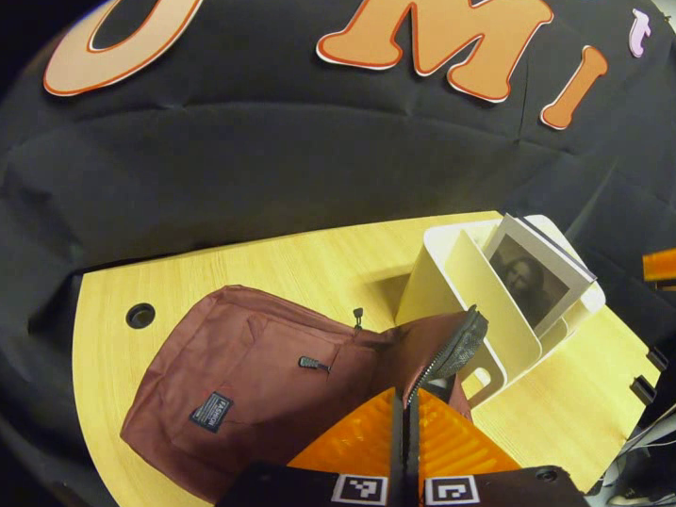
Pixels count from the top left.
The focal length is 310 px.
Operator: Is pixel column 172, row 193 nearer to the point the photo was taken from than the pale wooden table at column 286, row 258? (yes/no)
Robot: Yes.
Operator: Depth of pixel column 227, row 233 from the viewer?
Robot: 20 inches.
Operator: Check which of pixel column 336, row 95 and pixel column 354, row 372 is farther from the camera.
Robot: Pixel column 336, row 95.
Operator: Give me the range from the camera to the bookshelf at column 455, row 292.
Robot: 13 inches.
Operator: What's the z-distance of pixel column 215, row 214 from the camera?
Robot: 18 inches.
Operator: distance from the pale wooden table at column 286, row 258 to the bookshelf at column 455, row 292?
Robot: 13 inches.
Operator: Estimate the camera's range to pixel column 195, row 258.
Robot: 20 inches.
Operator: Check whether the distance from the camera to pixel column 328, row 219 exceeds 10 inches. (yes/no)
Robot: Yes.
